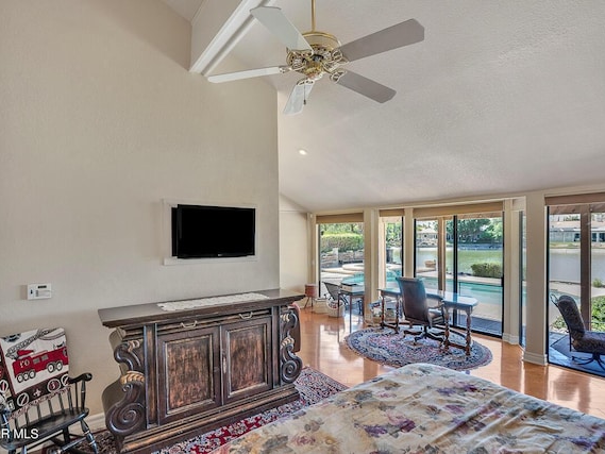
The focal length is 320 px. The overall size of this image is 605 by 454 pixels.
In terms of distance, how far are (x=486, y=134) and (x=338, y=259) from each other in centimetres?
470

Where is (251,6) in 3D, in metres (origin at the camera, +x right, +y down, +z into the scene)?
(-0.34, -1.47, 2.13)

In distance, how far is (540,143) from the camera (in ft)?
10.5

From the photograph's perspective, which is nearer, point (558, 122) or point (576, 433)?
point (576, 433)

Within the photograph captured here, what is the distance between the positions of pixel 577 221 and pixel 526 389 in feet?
7.32

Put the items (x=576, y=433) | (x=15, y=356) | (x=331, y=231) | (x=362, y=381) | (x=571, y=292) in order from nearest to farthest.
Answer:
(x=576, y=433)
(x=15, y=356)
(x=362, y=381)
(x=571, y=292)
(x=331, y=231)

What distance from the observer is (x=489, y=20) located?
2185 mm

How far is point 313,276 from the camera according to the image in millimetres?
7679

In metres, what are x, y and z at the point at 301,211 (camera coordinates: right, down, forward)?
(-0.02, -0.38, 7.58)

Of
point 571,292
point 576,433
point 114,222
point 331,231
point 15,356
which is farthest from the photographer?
point 331,231

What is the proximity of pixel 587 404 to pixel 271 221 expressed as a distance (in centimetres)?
354

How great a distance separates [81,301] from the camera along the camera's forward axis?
2527mm

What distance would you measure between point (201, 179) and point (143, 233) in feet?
2.38

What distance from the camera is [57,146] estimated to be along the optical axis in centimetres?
246

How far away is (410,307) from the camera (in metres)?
4.60

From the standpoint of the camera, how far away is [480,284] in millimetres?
5378

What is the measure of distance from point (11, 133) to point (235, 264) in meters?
2.01

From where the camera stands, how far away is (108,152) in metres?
2.64

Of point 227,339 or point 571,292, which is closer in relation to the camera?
point 227,339

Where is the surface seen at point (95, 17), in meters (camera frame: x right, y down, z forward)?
(-1.70, -1.72, 2.62)

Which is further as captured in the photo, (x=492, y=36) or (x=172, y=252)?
(x=172, y=252)

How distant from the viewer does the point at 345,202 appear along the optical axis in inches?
257

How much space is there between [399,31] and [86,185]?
249 cm
